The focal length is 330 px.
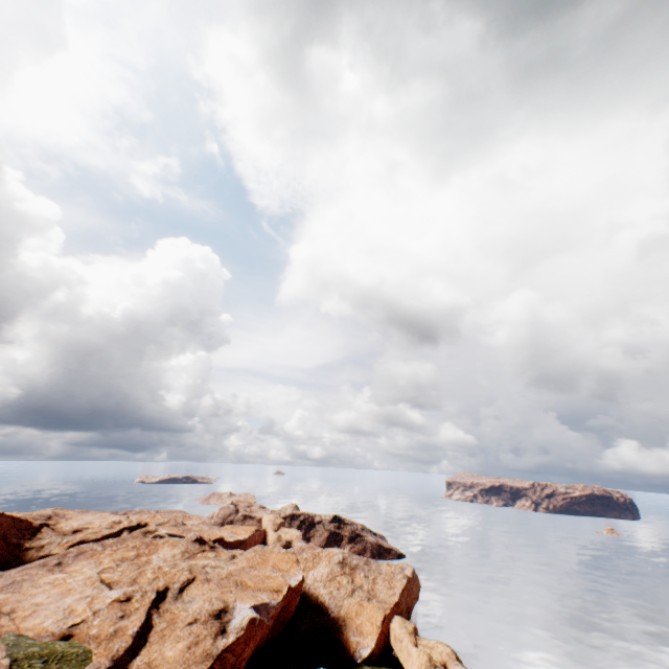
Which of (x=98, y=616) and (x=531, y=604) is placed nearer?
(x=98, y=616)

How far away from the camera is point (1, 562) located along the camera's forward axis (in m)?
50.2

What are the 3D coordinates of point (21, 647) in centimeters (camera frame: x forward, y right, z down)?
(2739, -2564, 2564)

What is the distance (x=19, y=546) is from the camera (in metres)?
54.1

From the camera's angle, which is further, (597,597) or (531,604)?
(597,597)

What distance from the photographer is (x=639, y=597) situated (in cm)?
7431

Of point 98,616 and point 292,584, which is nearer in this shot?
point 98,616

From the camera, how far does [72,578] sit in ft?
132

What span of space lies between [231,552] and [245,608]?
29497mm

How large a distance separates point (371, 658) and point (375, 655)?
2.59 feet

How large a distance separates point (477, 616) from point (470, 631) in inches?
268

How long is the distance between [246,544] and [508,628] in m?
51.6

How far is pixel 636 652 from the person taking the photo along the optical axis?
52.6 m

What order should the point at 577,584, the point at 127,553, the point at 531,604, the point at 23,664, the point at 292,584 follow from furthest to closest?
the point at 577,584 > the point at 531,604 > the point at 127,553 > the point at 292,584 > the point at 23,664

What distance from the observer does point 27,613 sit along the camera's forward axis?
32812 millimetres

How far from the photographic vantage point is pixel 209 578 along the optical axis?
4216 cm

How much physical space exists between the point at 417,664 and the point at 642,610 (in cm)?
6056

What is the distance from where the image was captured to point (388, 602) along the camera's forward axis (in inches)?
2024

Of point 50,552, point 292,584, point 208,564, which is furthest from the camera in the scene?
point 50,552

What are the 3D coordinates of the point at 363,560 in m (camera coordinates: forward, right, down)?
(64.44, 5.54, 43.60)

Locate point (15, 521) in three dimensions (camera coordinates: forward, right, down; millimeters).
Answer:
(55438, -52925, 30924)

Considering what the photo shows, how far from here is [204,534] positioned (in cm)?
7406

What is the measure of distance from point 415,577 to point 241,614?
3921 cm
